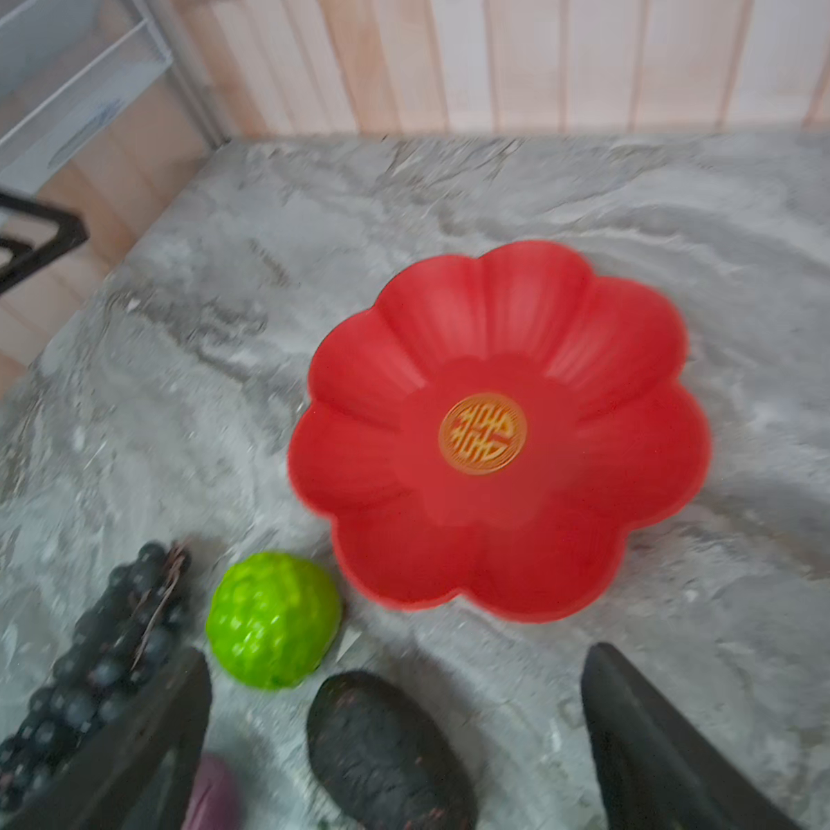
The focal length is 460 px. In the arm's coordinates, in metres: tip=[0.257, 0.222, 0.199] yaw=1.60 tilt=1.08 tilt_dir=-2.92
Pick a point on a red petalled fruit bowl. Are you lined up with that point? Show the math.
Red petalled fruit bowl: pixel (503, 430)
Going straight down, the gripper lands at: (506, 708)
Error right in the picture ~ 0.021 m
Error up in the picture ~ 0.156 m
Picture right, in the arm's axes = (cos(yaw), sin(yaw)) = (cos(1.60), sin(1.60)) = (-0.029, 1.000)
Picture up, in the arm's axes = (-sin(yaw), cos(yaw)) = (-1.000, -0.029)
Move = error right * picture right + error up * picture up = 0.021 * (-0.029, 1.000) + 0.156 * (-1.000, -0.029) = (-0.157, 0.016) m
Goal = tip + move = (0.257, 0.222) + (-0.157, 0.016) = (0.100, 0.238) m
Distance to move = sqrt((-0.157)**2 + 0.016**2) = 0.158 m
Lined up (within 0.02 m)? 0.158 >= 0.02, so no
